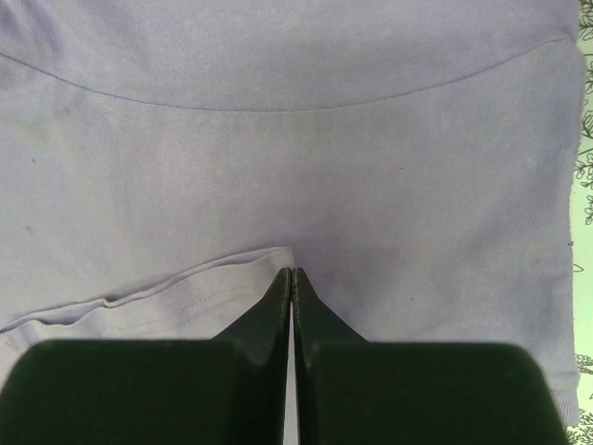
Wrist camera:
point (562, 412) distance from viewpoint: 0.17 meters.
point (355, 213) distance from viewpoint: 0.16 meters.
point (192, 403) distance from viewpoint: 0.03 meters.
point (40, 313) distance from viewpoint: 0.21 meters.
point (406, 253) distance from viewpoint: 0.16 meters.
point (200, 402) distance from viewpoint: 0.03 meters.
